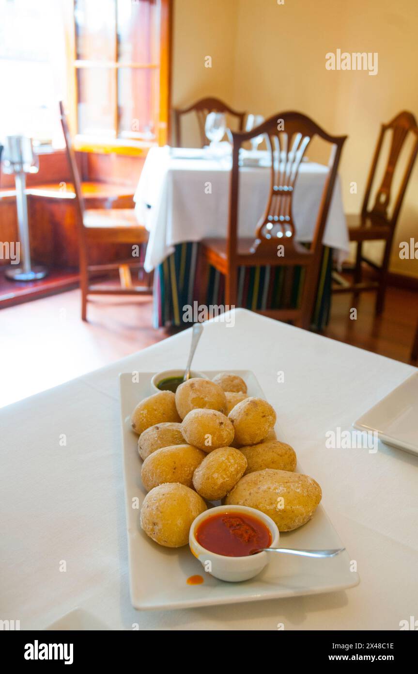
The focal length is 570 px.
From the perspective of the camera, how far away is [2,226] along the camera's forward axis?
3441 mm

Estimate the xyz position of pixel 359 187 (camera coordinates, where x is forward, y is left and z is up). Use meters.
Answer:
(3.88, -1.02, 1.01)

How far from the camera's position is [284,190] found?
232 cm

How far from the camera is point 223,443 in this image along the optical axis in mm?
631

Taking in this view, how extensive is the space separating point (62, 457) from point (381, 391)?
20.9 inches

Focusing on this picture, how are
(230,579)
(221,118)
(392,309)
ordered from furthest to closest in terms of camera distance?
(392,309) > (221,118) > (230,579)

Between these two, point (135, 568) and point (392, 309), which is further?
point (392, 309)

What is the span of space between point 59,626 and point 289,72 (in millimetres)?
3957

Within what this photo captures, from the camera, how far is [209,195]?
2.48m

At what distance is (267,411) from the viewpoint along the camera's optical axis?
68cm

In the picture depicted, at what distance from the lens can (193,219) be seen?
2.53 metres

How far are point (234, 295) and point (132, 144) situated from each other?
1.57 metres

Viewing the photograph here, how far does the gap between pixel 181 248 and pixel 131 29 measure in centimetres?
165

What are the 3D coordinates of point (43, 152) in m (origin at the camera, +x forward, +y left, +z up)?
(3.56, 1.03, 1.15)

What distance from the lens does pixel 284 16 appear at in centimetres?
375

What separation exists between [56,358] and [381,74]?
2.68 m

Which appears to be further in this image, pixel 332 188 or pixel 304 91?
pixel 304 91

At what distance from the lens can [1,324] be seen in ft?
9.20

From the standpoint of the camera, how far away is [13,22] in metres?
3.34

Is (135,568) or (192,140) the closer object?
(135,568)

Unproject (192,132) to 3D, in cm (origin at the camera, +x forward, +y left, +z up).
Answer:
(385, 11, 138)

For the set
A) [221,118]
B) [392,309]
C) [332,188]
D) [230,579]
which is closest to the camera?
[230,579]

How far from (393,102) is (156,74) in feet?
4.84
